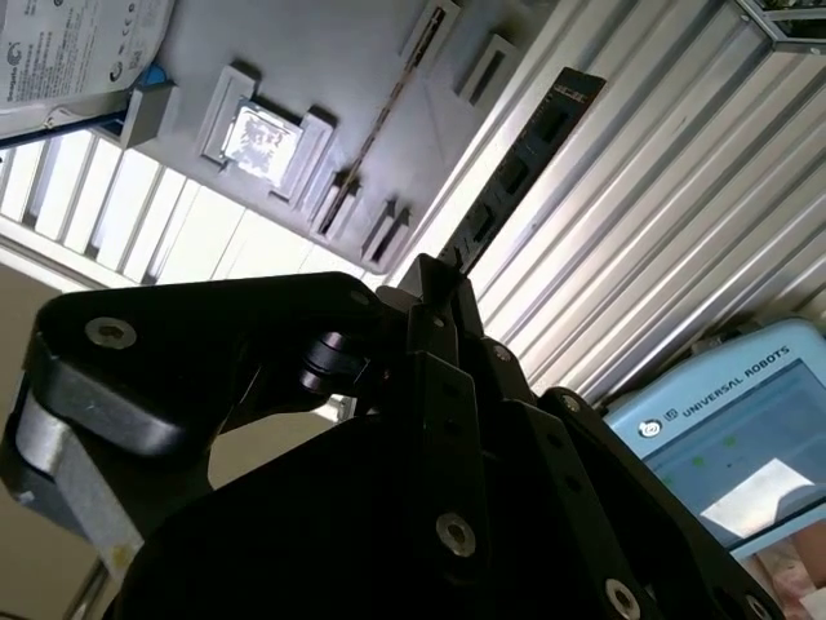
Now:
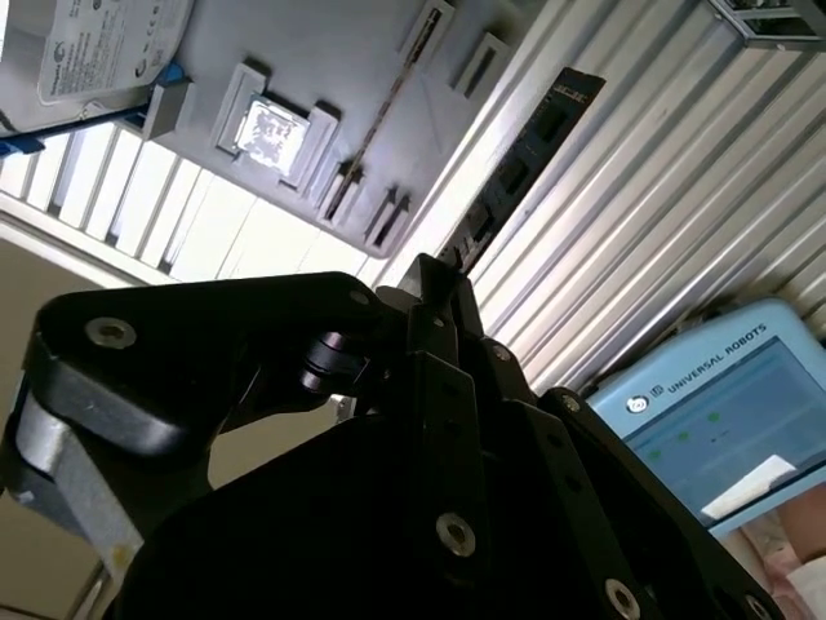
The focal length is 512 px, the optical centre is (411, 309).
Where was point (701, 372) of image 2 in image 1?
[718, 396]
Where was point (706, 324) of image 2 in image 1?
[725, 345]
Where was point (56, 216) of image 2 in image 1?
[31, 227]
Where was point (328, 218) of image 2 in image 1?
[322, 233]
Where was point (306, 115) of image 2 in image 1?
[298, 122]
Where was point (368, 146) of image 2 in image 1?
[366, 155]
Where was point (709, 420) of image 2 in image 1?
[725, 444]
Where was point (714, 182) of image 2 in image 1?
[735, 195]
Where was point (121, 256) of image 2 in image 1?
[103, 270]
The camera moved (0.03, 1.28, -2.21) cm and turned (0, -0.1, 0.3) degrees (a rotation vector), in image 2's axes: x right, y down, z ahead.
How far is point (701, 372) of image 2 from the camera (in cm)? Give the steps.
In image 1: (718, 396)
Lens distortion: small
Corrected for the turn = (718, 396) rotated by (0, 0.1, -0.3) degrees = (720, 394)
Disparity in y = 394 - 372 = 22 px
Pixels from centre = 394 - 309 = 85 px
Depth = (focal length * move down - pixels from centre * move ahead) / disparity = (512 * 1.28 - 85 * (-2.21)) / 22 = (655.36 - (-187.85)) / 22 = 843.21 / 22 = 38.3 cm
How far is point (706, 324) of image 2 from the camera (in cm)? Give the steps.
In image 1: (725, 345)
Lens distortion: small
Corrected for the turn = (725, 345) rotated by (0, 0.1, -0.3) degrees = (726, 343)
Disparity in x = 726 - 706 = 20 px
Pixels from centre = 726 - 411 = 315 px
Depth = (focal length * move right - pixels from centre * move ahead) / disparity = (512 * 0.03 - 315 * (-2.21)) / 20 = (15.36 - (-696.15)) / 20 = 711.51 / 20 = 35.6 cm
